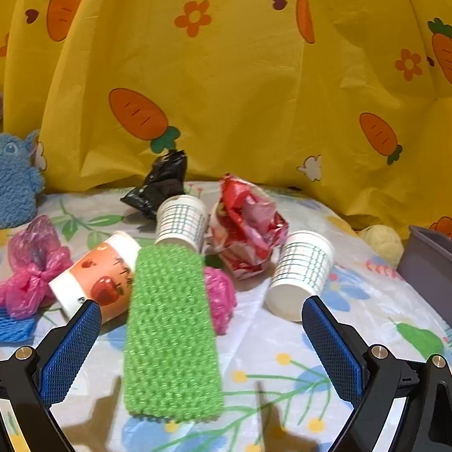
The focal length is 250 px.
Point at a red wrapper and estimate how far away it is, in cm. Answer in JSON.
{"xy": [246, 224], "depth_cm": 22.3}
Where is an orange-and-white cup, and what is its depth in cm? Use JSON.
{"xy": [102, 277], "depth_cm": 18.0}
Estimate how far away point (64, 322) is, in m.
0.20
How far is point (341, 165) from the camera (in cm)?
49.1
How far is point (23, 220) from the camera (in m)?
0.33
